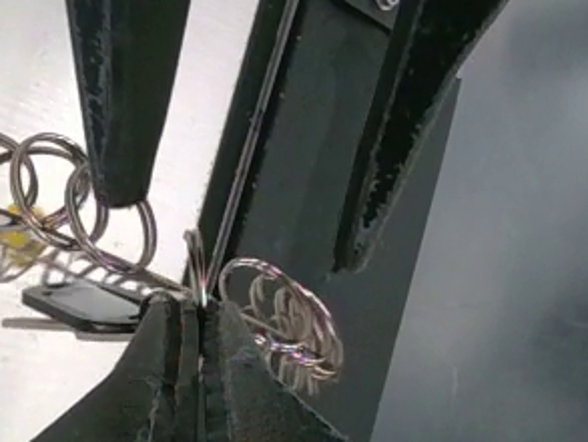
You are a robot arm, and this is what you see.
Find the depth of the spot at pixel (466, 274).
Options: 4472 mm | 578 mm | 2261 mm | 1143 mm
578 mm
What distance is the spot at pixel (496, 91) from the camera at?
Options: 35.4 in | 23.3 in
23.3 in
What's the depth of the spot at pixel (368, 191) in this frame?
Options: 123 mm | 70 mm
123 mm
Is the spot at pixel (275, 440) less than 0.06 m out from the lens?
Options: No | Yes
No
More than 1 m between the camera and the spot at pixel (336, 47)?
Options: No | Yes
No
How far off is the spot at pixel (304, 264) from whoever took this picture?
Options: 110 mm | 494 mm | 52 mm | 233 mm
494 mm
